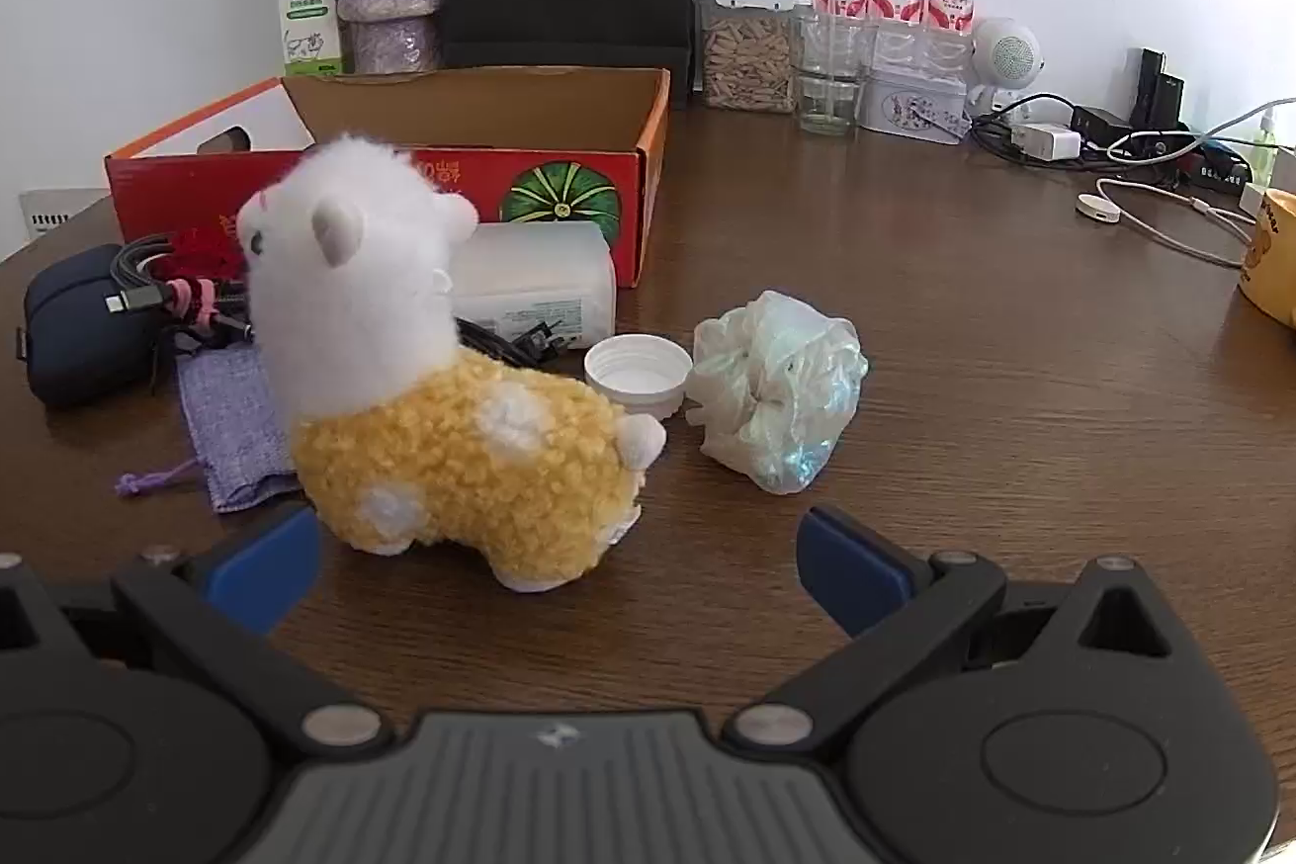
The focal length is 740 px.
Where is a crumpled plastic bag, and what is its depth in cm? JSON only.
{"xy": [783, 388], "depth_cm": 22.5}
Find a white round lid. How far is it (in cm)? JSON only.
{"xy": [637, 374], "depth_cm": 28.0}
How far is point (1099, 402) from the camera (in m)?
0.28
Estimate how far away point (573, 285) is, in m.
0.30
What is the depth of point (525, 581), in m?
0.20
